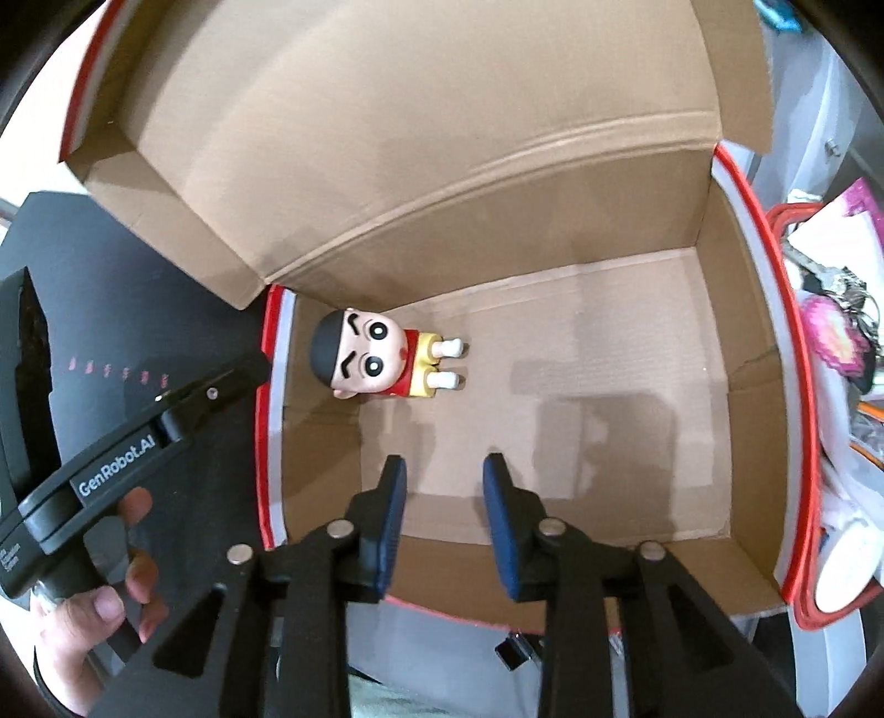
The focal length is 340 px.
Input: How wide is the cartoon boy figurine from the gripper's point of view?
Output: Approx. 5.4 cm.
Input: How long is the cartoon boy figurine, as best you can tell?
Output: Approx. 9.7 cm.
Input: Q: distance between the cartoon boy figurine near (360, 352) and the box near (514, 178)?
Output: Approx. 14.5 cm.
